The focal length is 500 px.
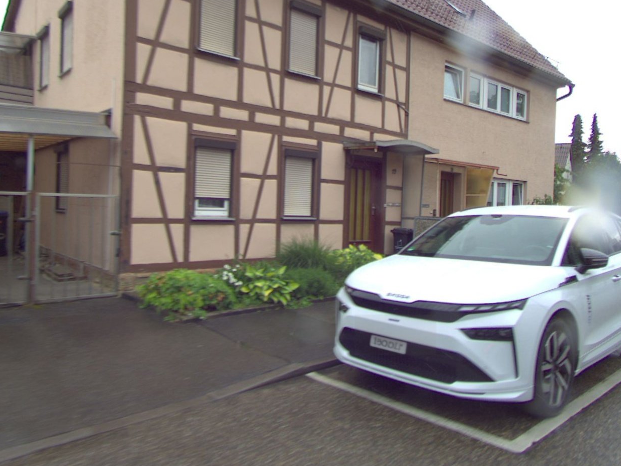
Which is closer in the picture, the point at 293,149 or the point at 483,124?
the point at 293,149

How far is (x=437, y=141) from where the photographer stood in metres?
12.9

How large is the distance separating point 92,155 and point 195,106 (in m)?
2.06

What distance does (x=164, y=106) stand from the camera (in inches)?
310

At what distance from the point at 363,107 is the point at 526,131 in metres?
7.43

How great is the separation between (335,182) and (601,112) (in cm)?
7075

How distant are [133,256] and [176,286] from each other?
1659mm

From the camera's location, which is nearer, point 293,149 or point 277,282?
point 277,282

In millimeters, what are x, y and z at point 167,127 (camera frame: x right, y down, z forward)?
(-2336, -1654, 7913)

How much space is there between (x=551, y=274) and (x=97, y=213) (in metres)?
6.91

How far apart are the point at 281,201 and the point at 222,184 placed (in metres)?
1.34

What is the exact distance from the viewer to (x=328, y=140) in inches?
406

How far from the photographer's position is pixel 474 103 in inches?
546

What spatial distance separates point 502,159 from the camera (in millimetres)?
15220

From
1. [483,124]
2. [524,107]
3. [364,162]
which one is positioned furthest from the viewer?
[524,107]

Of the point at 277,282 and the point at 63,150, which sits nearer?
the point at 277,282

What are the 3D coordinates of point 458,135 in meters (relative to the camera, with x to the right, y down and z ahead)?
(3.90, -2.50, 13.47)

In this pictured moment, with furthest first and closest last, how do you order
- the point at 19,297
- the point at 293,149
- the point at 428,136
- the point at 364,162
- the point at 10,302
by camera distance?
1. the point at 428,136
2. the point at 364,162
3. the point at 293,149
4. the point at 19,297
5. the point at 10,302

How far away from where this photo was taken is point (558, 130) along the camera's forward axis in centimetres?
1744

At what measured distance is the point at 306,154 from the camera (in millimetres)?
9838

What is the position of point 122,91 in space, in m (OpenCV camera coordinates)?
(-2.89, -2.10, 7.43)

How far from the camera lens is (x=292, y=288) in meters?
7.44

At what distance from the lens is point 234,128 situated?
8777 millimetres
